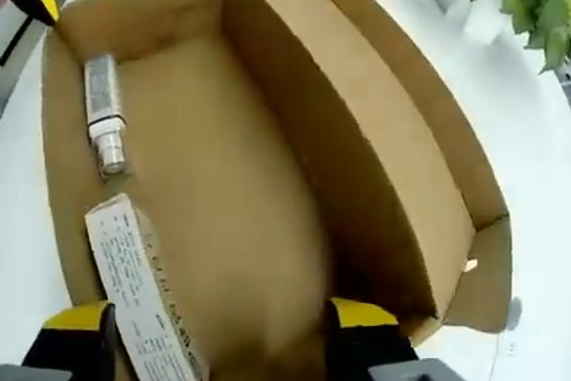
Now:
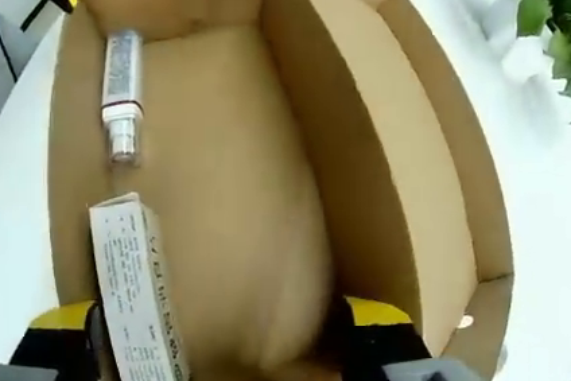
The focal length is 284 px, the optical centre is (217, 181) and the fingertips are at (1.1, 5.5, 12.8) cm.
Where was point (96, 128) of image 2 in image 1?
[85, 144]
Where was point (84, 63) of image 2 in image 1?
[66, 87]
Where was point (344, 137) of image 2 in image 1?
[317, 120]
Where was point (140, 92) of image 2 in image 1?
[121, 107]
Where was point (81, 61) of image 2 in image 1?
[63, 84]
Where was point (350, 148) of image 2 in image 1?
[329, 133]
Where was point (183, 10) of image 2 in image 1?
[151, 27]
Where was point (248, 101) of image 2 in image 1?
[223, 103]
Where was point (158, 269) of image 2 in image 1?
[157, 264]
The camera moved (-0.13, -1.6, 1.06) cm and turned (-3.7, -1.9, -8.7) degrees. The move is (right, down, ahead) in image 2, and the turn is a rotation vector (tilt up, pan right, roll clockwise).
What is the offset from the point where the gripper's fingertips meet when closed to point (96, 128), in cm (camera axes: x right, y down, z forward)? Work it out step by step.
In image 1: (85, 144)
Lens distortion: noticeable, but triangulation still works here
Without the rotation = (85, 144) rotated by (3.7, 1.9, 8.7) degrees = (103, 107)
Shift in y = 107 − 128 = -21 px
Pixels from centre = 107 − 181 = -74 px
Depth = (focal length × move down − pixels from centre × move ahead) / shift = (284 × (-1.6) − (-74) × 1.06) / (-21) = (-454.4 − (-78.44)) / (-21) = -375.96 / (-21) = 17.9 cm
Right of the camera ≈ -8.3 cm
Down from the camera ≈ -3.6 cm
Offset = (right, down, depth) − fingertips = (-8.3, -3.6, 17.9) − (1.1, 5.5, 12.8) = (-9.4, -9.1, 5.1) cm
Between the fingers? no
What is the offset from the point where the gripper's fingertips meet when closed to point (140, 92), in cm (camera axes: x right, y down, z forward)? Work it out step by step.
In image 1: (121, 107)
Lens distortion: small
Without the rotation = (121, 107) rotated by (3.7, 1.9, 8.7) degrees = (143, 75)
Shift in y = 75 − 92 = -17 px
Pixels from centre = 75 − 181 = -106 px
Depth = (focal length × move down − pixels from centre × move ahead) / shift = (284 × (-1.6) − (-106) × 1.06) / (-17) = (-454.4 − (-112.36)) / (-17) = -342.04 / (-17) = 20.1 cm
Right of the camera ≈ -5.8 cm
Down from the camera ≈ -6.7 cm
Offset = (right, down, depth) − fingertips = (-5.8, -6.7, 20.1) − (1.1, 5.5, 12.8) = (-6.9, -12.2, 7.3) cm
Between the fingers? no
